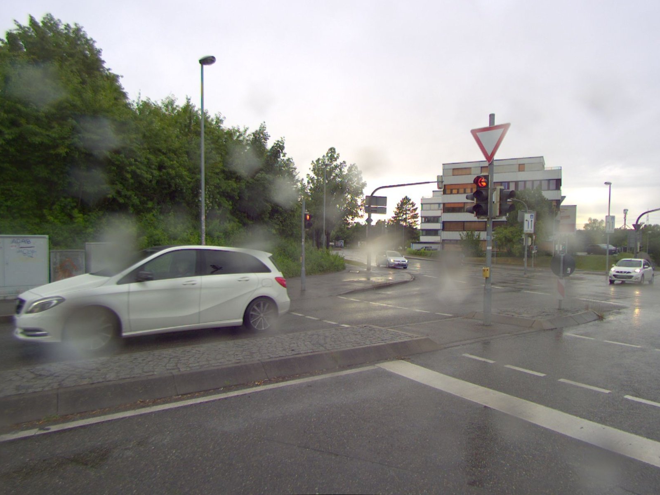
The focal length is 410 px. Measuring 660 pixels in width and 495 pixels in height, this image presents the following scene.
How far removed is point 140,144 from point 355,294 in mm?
10411

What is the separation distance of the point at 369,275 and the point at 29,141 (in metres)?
12.5

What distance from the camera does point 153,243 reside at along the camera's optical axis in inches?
602

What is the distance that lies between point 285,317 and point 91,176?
1031 centimetres

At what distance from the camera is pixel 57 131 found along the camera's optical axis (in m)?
13.0

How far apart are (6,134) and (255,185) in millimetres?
11402

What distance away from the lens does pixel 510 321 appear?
8.43 metres

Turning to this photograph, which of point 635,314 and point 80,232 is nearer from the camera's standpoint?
point 635,314

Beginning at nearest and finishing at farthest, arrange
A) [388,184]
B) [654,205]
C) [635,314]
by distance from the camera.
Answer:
[635,314] < [388,184] < [654,205]

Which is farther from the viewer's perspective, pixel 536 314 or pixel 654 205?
pixel 654 205

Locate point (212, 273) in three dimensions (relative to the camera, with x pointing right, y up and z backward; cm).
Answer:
(-203, -43, -704)

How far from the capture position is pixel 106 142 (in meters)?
13.9

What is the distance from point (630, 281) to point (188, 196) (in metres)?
25.6

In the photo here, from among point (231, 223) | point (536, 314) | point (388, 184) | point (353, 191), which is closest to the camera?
point (536, 314)

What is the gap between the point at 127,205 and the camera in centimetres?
1529

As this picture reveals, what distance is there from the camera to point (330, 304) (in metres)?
8.18

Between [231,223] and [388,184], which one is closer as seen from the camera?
[231,223]

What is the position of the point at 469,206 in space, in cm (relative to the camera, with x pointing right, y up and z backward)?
(302, 86, -877)

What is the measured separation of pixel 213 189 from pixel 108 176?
20.9 feet

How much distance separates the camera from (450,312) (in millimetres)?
9901

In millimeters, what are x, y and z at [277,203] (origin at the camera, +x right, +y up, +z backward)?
(-3444, 2803, -26786)

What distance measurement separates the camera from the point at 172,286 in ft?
21.4

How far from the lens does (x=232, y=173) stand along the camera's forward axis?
21890mm
